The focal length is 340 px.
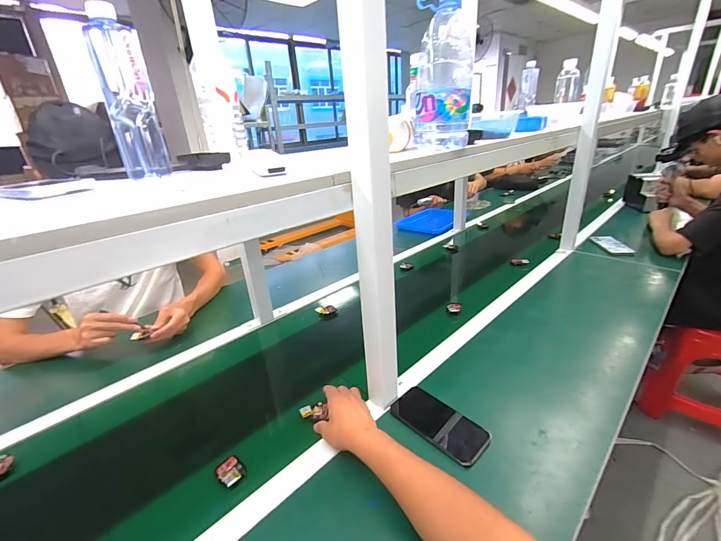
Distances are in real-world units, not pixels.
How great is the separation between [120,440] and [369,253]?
0.56 m

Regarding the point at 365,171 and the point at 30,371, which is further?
the point at 30,371

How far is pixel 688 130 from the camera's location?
113.7cm

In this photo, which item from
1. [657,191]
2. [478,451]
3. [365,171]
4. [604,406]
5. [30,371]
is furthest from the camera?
[657,191]

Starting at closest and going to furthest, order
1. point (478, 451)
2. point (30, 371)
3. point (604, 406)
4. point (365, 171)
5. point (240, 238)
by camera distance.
1. point (240, 238)
2. point (365, 171)
3. point (478, 451)
4. point (604, 406)
5. point (30, 371)

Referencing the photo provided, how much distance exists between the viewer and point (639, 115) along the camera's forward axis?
1.54 m

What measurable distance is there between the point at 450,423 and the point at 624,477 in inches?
36.13

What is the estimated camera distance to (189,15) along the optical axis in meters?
0.63

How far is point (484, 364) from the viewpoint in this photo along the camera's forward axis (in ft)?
2.30

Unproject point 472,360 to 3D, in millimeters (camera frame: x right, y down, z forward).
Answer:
(234, 188, 708)

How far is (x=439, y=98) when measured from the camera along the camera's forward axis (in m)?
0.58

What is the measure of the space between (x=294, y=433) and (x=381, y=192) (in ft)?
1.37

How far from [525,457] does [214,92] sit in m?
0.78

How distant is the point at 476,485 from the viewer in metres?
0.49

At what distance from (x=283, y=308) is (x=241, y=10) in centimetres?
205.7

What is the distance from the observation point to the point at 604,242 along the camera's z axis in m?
1.14

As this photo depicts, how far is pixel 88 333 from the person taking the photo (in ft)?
2.44

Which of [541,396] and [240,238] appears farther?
[541,396]

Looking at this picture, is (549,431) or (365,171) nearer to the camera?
(365,171)

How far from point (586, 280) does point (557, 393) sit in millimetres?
632

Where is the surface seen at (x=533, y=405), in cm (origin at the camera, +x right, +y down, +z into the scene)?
(30.3, 23.7, 59.4)

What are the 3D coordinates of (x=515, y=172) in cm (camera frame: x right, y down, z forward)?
(100.2, -63.7, 218.7)

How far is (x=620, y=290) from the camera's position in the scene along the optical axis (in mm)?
1036
